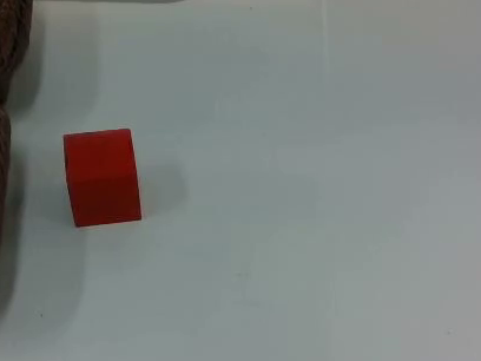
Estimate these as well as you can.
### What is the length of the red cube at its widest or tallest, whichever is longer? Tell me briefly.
Approximately 6.6 cm.

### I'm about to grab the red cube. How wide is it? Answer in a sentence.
It's about 4.7 cm across.

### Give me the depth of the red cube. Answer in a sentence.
I'd say 49.7 cm.

